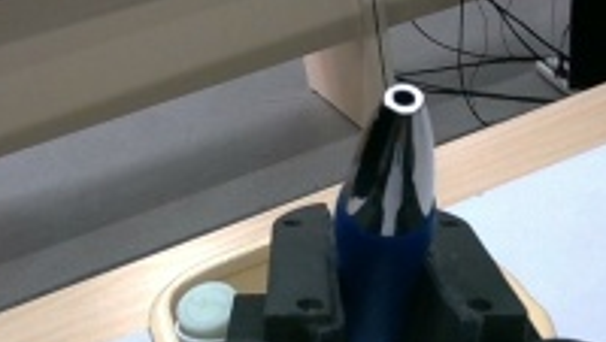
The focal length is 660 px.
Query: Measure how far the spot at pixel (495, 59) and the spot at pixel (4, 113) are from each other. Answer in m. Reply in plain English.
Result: The distance is about 1.38 meters.
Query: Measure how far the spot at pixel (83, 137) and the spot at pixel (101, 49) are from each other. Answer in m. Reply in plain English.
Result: The distance is about 0.93 meters.
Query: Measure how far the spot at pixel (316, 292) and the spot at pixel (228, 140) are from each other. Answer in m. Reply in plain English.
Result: The distance is about 2.03 meters.
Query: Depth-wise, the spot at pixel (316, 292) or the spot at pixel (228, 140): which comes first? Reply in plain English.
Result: The spot at pixel (316, 292) is the nearer one.
